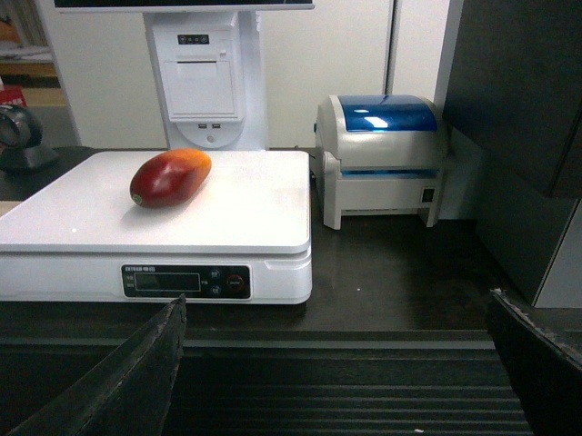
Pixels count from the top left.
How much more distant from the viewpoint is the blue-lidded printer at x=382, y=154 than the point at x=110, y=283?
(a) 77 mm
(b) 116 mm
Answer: b
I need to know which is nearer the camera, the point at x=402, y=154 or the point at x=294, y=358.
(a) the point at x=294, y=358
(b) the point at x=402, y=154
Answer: a
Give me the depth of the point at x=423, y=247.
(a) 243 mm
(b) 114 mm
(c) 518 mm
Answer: c
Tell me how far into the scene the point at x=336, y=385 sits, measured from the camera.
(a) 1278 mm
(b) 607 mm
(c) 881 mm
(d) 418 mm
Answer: d
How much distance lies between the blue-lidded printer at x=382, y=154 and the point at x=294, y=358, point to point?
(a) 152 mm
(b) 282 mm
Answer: b
